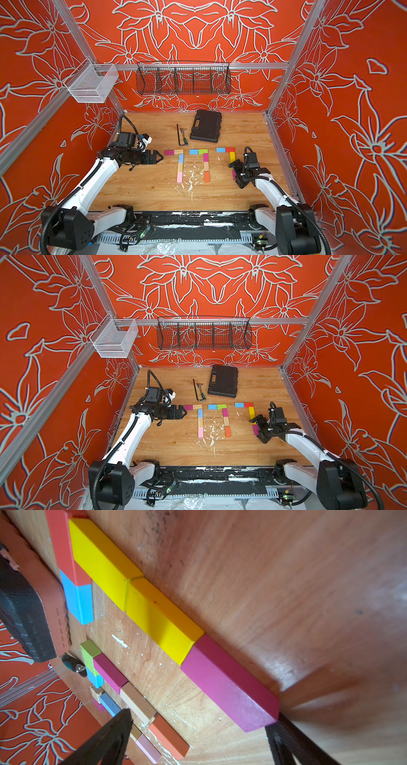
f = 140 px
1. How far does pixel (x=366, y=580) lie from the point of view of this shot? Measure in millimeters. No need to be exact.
50
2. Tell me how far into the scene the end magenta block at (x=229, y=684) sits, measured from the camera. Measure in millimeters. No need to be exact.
86
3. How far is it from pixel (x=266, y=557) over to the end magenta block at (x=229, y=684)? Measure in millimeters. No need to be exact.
65
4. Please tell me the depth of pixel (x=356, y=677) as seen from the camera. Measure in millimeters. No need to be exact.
63
